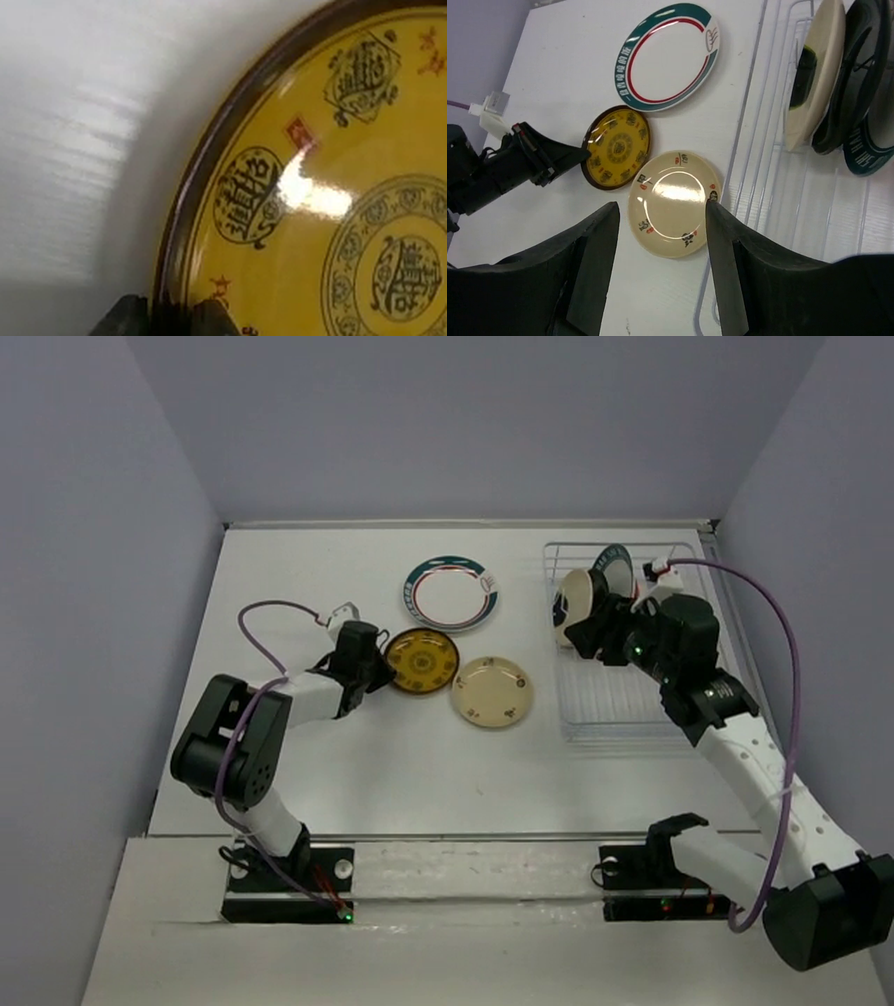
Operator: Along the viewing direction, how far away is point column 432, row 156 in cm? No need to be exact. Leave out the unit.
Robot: 17
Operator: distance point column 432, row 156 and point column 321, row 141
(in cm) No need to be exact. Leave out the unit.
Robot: 3
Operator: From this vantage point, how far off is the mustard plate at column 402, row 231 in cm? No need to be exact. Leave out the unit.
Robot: 17
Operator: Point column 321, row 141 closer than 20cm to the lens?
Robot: Yes.
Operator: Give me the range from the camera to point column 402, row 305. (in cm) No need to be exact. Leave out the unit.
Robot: 17
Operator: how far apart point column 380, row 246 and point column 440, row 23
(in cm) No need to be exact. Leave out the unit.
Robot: 5
